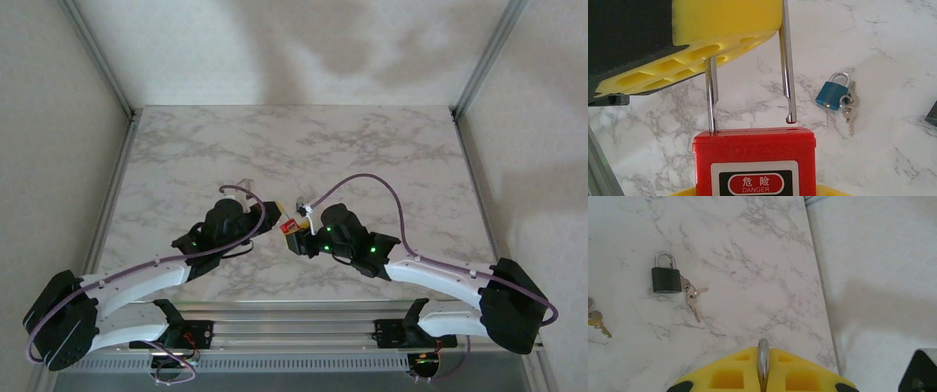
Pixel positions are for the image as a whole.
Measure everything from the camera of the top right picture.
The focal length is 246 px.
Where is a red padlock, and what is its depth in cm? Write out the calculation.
Location: (755, 147)
Edge pixels: (695, 156), (814, 153)
Span in the image = √((814 − 695)² + (156 − 153)²) = 119 px
True span ≈ 3.6 cm
Distance = focal length × true span ÷ span in the image = 246 × 3.6 ÷ 119 = 7.4 cm
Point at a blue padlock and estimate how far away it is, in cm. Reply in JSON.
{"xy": [833, 92], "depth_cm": 24.5}
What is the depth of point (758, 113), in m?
0.278
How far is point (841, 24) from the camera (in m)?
0.298
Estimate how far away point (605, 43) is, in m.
0.057
